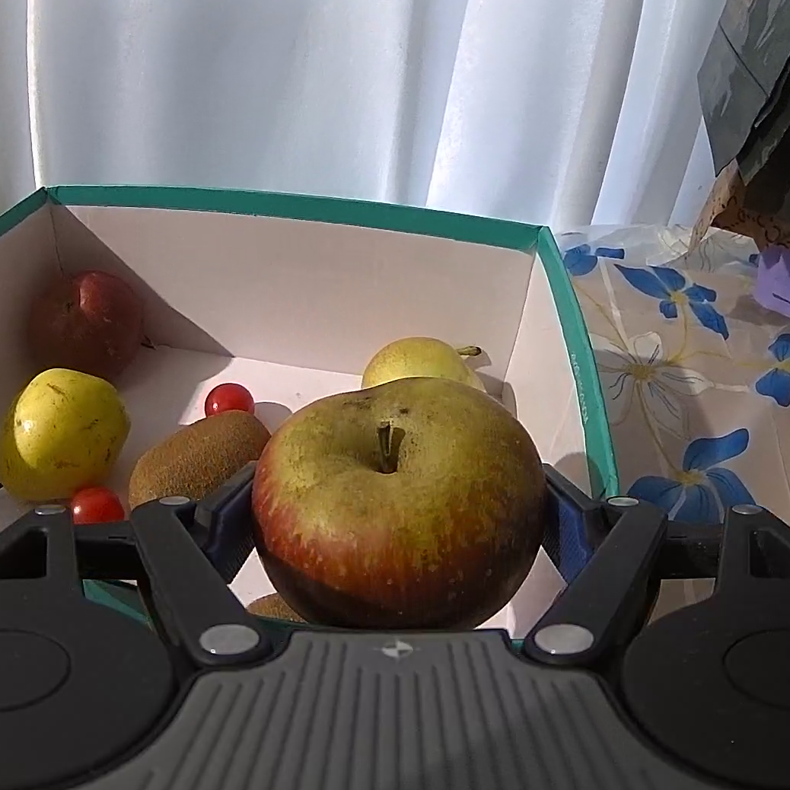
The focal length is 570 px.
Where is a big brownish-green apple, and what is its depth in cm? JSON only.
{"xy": [400, 499], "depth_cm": 9.9}
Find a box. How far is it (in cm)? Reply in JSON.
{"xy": [274, 294], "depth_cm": 30.4}
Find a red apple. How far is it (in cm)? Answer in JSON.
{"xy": [84, 324], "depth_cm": 26.9}
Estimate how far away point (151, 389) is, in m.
0.31
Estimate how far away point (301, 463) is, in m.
0.11
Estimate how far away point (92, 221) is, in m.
0.29
